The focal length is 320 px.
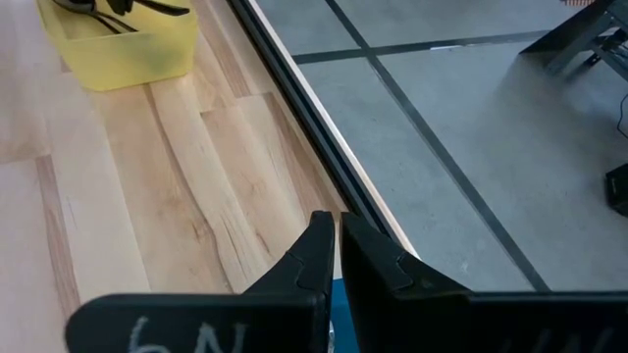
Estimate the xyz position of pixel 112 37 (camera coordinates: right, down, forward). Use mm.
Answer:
(-178, -121, 282)

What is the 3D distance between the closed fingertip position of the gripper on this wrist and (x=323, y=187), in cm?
21.4

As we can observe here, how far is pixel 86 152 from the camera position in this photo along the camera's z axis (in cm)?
28.1

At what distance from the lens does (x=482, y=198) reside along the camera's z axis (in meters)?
1.500

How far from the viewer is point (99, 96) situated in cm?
31.5

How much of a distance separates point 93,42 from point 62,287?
0.204 m

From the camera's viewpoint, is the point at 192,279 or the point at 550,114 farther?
the point at 550,114

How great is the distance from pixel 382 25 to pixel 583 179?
1.478 m

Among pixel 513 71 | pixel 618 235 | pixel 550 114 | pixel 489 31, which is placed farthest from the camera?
pixel 489 31

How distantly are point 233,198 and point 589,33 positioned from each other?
2755 millimetres

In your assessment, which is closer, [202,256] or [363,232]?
[363,232]

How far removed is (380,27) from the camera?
2044mm

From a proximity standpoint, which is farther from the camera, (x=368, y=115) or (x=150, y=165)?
(x=368, y=115)

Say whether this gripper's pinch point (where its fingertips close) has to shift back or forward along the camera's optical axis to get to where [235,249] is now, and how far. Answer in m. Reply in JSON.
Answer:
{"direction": "forward", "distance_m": 0.161}

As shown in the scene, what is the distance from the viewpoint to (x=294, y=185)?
12.45 inches

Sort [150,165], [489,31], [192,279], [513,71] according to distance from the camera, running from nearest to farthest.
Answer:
[192,279] < [150,165] < [513,71] < [489,31]

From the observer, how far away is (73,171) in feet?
0.886

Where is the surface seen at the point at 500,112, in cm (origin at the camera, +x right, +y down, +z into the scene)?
(112.5, -36.7, 189.0)

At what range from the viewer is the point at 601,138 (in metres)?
1.999

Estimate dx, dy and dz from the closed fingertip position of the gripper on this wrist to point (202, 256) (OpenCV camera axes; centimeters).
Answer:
(-10.0, 4.9, 15.2)

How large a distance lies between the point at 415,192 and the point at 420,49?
1092mm

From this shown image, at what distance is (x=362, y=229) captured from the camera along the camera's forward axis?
0.090 m

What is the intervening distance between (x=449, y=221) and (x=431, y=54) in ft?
3.850

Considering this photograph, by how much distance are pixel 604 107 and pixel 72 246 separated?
9.881ft

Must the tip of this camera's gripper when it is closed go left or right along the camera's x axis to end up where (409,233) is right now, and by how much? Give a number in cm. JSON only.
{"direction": "right", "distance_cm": 38.5}

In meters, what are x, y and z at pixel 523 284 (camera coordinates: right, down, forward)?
(0.875, 0.460, 1.309)

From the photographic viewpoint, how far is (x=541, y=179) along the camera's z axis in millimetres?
1669
